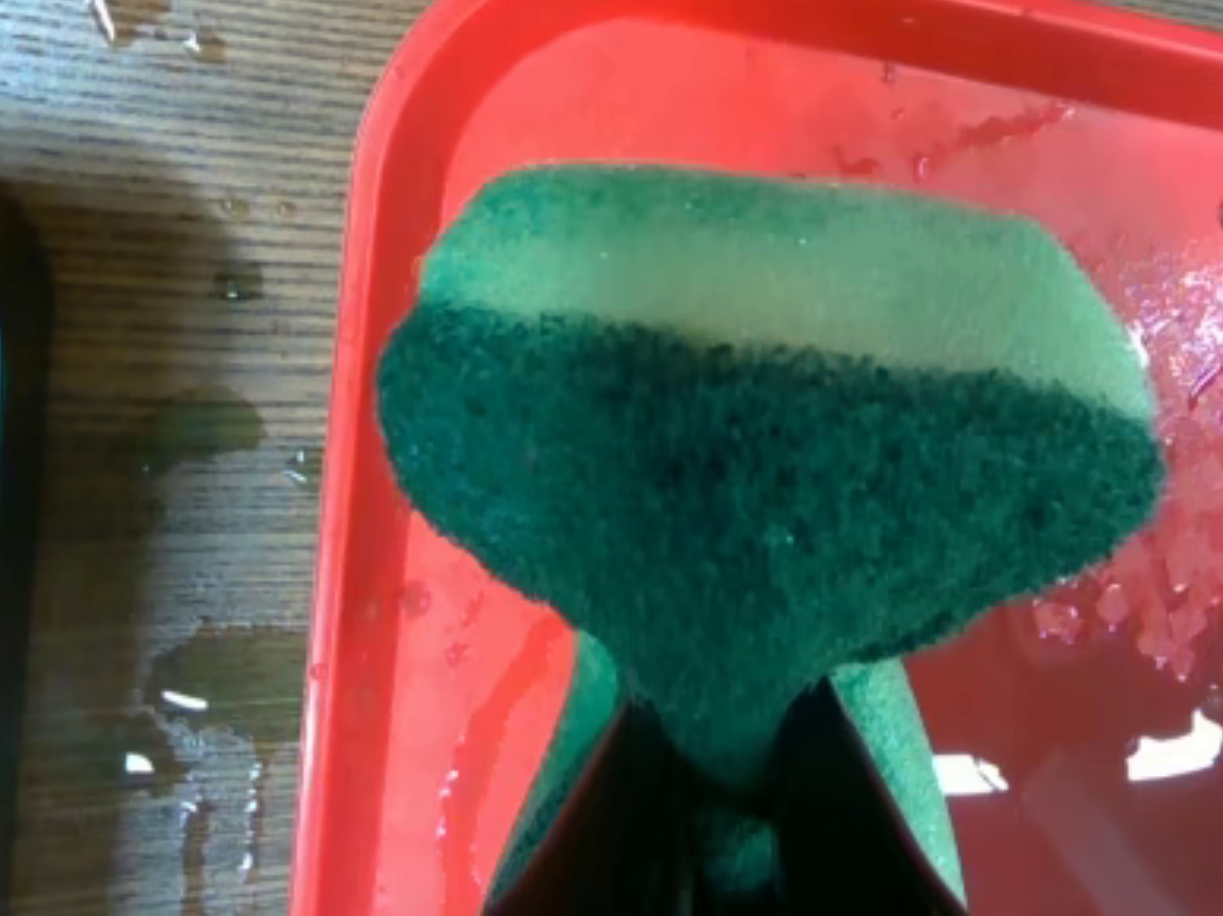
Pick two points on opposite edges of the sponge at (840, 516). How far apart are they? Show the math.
Physical size ≈ 5.2 cm
Endpoints: (422, 510), (1140, 521)
Apparent size = sqrt((1140 - 422)^2 + (521 - 510)^2) = 718 px
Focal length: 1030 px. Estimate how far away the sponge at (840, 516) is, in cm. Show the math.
Distance from the camera = focal length * physical size / apparent size = 1030 * 5.2 / 718 = 7.5 cm
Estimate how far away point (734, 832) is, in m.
0.075
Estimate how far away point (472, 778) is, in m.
0.192
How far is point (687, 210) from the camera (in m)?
0.074
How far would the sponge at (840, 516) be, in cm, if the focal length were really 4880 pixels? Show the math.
Distance from the camera = focal length * physical size / apparent size = 4880 * 5.2 / 718 = 35.3 cm
